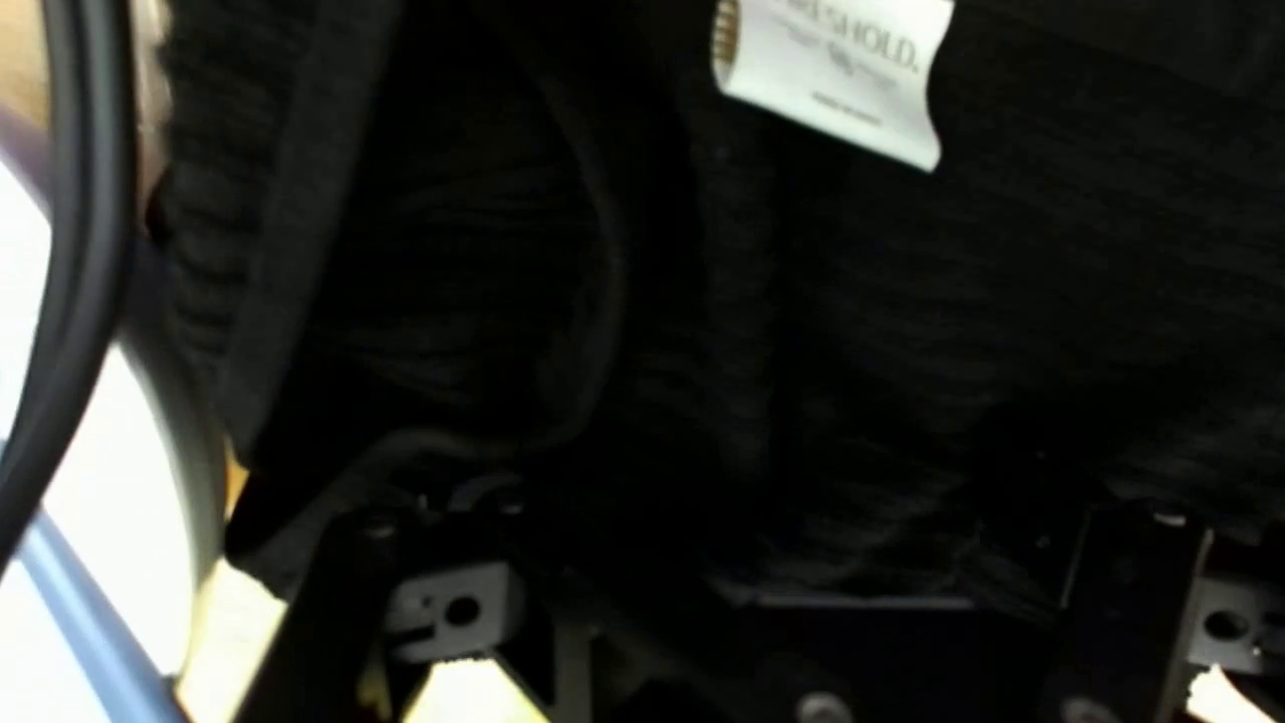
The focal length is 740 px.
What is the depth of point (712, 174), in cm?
12.6
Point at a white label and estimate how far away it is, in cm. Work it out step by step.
Pixel: (844, 85)
Edge pixels: (711, 64), (927, 85)
Span in the image = sqrt((927 - 711)^2 + (85 - 64)^2) = 217 px
Real span: about 3.6 cm
Distance from the camera = focal length * real span / span in the image = 740 * 3.6 / 217 = 12.3 cm
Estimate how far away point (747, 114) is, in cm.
12.4
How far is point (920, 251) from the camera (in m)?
0.132
